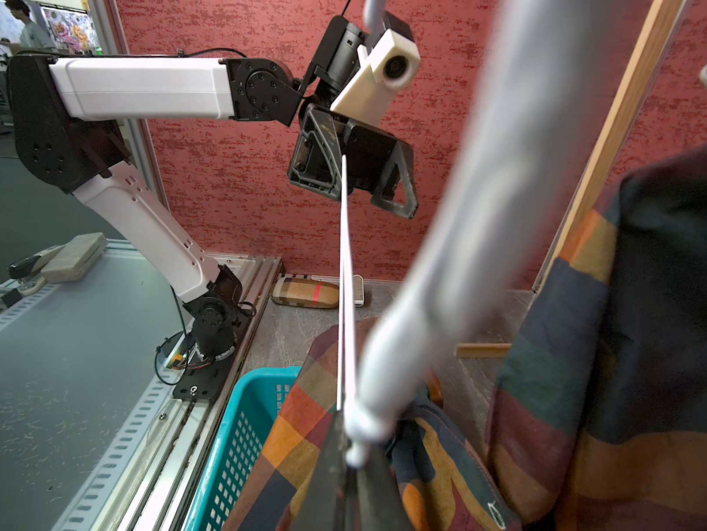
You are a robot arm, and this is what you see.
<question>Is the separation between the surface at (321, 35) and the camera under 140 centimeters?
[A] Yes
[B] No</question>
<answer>A</answer>
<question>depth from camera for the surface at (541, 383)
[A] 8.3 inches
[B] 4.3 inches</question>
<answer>A</answer>
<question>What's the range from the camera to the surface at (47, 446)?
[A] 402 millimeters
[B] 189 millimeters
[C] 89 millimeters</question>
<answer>A</answer>
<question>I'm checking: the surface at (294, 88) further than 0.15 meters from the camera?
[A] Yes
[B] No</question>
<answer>A</answer>
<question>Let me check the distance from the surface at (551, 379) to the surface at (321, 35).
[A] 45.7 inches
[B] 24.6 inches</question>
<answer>B</answer>
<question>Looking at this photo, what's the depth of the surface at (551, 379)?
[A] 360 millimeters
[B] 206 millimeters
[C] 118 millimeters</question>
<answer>B</answer>
